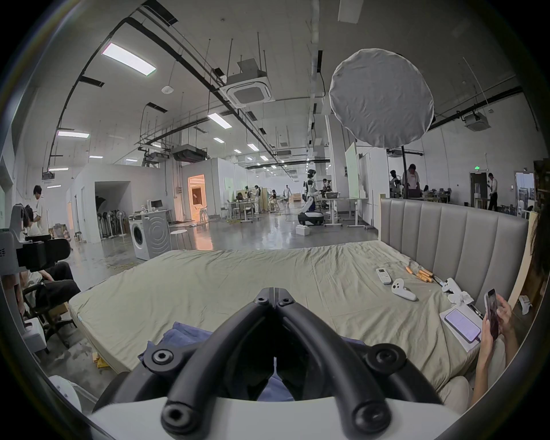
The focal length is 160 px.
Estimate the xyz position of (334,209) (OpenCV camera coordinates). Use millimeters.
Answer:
(1843, -327, 4817)

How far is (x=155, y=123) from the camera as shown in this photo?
17.902 ft

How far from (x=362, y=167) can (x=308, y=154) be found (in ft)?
13.620

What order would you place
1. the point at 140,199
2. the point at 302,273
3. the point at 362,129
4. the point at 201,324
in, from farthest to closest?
the point at 140,199 → the point at 362,129 → the point at 302,273 → the point at 201,324

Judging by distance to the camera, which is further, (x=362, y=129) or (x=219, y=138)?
(x=219, y=138)

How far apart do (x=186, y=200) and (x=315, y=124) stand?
23.981 ft

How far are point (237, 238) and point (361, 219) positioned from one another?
3504 mm

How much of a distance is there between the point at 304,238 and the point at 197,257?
7.927 ft

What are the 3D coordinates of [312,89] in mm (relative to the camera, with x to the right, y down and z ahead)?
(1196, -4204, 4045)

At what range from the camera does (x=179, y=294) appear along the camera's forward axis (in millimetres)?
649

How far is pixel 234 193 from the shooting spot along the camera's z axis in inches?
307.54

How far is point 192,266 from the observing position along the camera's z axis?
0.993 meters

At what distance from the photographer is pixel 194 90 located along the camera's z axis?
13.825ft

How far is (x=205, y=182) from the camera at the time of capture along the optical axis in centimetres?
725.1

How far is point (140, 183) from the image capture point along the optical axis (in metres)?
5.589

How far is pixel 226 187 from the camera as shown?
7527mm

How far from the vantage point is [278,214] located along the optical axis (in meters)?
6.739

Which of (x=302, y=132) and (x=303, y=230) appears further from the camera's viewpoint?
(x=302, y=132)

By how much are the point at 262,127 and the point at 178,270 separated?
27.491 feet

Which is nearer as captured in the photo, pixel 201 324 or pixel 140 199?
pixel 201 324

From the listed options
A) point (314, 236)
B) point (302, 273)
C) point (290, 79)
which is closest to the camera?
point (302, 273)

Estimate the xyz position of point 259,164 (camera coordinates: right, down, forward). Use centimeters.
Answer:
(-75.0, -272.9, 767.1)

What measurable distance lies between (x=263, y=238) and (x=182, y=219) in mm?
5756
